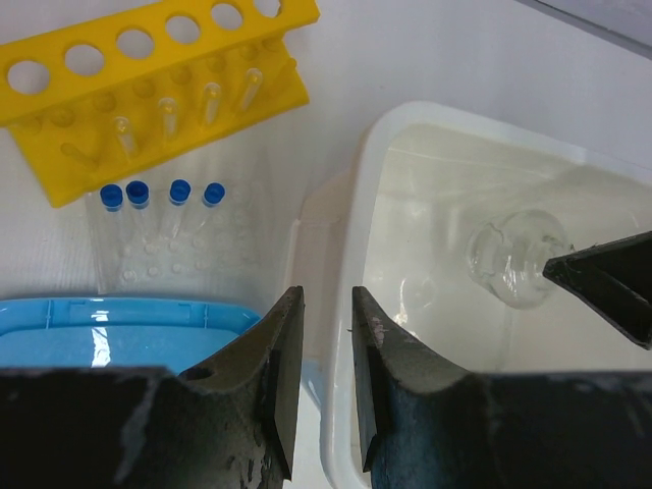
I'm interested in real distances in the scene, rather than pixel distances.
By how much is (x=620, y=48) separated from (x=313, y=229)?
1.947 feet

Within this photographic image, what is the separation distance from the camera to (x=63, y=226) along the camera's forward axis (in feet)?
1.008

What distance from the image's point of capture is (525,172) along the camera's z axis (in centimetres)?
29.7

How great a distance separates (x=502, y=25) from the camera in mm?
473

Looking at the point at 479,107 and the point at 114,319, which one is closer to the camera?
the point at 114,319

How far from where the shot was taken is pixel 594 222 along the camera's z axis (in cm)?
38.3

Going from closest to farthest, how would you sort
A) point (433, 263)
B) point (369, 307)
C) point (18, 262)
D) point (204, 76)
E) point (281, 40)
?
point (369, 307) → point (18, 262) → point (204, 76) → point (281, 40) → point (433, 263)

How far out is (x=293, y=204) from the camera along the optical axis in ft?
1.238

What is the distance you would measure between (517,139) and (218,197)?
19.9 cm

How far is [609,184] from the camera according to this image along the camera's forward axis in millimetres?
303

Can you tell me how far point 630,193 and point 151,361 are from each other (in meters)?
0.410

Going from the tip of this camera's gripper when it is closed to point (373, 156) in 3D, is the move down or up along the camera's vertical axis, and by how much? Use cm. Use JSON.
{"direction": "up", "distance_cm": 6.5}

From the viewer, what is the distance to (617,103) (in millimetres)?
549

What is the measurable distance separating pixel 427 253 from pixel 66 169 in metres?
0.339

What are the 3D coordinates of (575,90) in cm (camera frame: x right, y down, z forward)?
(32.0, -20.2, 51.8)

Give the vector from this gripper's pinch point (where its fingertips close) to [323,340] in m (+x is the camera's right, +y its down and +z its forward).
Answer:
(-0.002, 0.032, 0.059)

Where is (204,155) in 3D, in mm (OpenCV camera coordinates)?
(-112, -78, 348)

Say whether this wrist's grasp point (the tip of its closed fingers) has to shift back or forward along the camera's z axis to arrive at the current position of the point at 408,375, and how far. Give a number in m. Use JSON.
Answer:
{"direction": "back", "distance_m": 0.078}

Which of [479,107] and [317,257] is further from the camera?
[479,107]

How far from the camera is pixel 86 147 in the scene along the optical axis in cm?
30.5

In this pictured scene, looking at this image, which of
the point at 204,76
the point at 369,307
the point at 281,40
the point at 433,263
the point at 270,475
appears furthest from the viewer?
the point at 433,263

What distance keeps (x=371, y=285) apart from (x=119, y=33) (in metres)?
0.293

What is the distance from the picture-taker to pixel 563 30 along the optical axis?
0.511m

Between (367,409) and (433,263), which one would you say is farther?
(433,263)

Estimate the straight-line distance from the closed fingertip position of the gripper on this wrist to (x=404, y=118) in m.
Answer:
0.118

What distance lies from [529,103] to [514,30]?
0.090 m

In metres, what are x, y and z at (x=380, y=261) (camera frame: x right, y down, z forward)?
(0.050, 0.018, 0.409)
